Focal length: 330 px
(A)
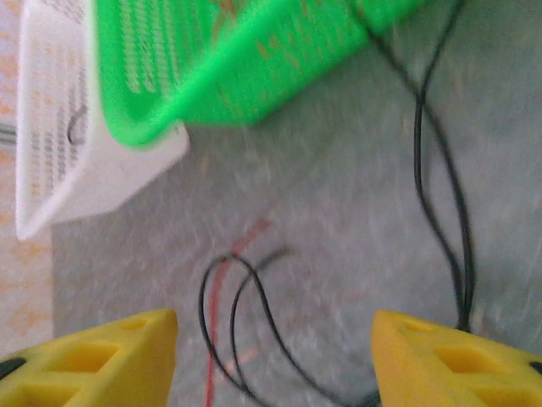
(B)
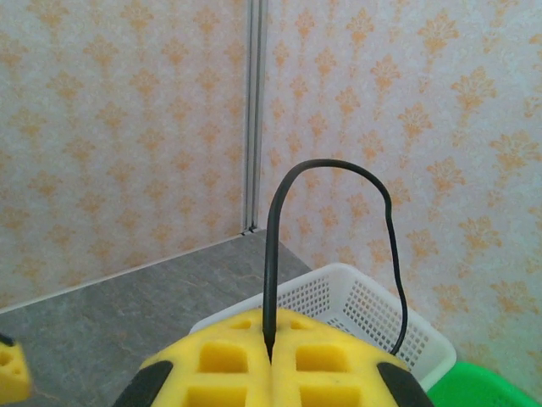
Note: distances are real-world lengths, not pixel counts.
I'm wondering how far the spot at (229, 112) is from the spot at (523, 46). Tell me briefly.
About 0.597 metres, straight-line.
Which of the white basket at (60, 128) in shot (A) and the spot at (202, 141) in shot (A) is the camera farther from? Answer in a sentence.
I'd go with the white basket at (60, 128) in shot (A).
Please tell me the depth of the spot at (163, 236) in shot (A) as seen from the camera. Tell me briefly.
Close to 0.358 metres.
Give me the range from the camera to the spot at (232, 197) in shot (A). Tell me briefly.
About 0.281 metres.
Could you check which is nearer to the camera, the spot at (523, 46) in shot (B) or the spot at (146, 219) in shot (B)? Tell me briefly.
Closer: the spot at (523, 46) in shot (B)
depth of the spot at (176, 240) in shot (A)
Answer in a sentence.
The depth is 0.339 metres.
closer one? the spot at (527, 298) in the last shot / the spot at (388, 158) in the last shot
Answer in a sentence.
The spot at (527, 298) in the last shot is in front.
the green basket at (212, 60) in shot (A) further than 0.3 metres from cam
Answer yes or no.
no
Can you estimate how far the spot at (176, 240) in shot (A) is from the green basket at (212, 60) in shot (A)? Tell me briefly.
About 0.232 metres apart.
